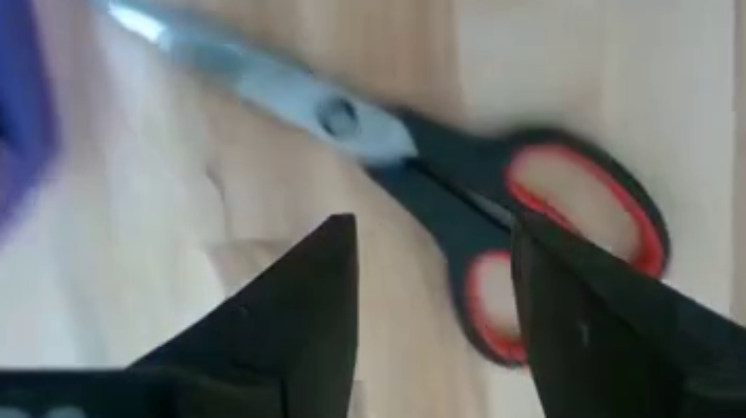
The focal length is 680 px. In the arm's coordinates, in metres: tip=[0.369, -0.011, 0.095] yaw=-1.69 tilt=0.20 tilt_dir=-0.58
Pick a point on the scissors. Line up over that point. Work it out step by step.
Scissors: pixel (448, 171)
Where the gripper would land: (387, 138)
Gap right in the image ~ 0.019 m
Gap up in the image ~ -0.011 m
Image right, in the arm's axes = (cos(yaw), sin(yaw)) = (cos(-1.69), sin(-1.69)) = (-0.119, -0.993)
Image up, in the arm's axes = (-sin(yaw), cos(yaw)) = (0.993, -0.119)
Move = gap right * image right + gap up * image up = 0.019 * (-0.119, -0.993) + (-0.011) * (0.993, -0.119) = (-0.013, -0.018) m
New position = tip + move = (0.369, -0.011) + (-0.013, -0.018) = (0.356, -0.029) m
Length of the move = sqrt((-0.013)**2 + (-0.018)**2) = 0.022 m
Lined up before the move (within 0.02 m)? 0.022 >= 0.02, so no
